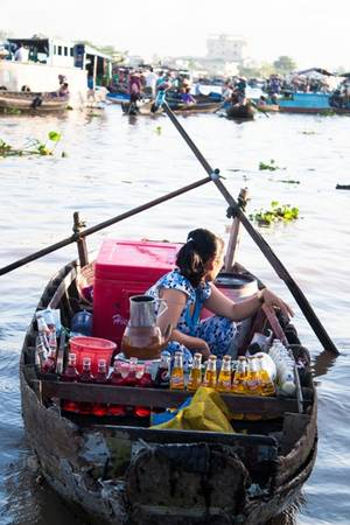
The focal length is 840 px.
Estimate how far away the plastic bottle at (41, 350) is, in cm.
433.6
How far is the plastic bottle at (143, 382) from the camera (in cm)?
419.9
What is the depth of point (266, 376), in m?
4.14
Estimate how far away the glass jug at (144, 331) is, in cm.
426.6
